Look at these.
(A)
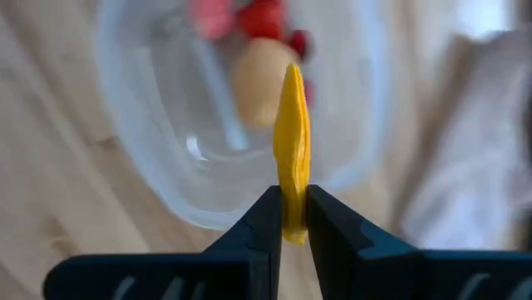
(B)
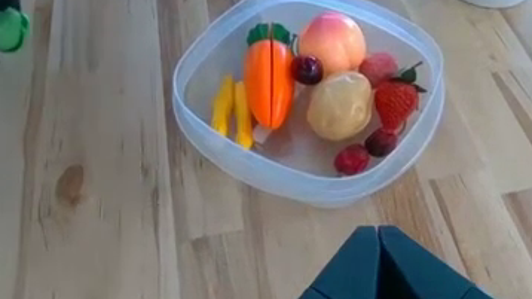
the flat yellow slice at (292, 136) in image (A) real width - 0.014 meters
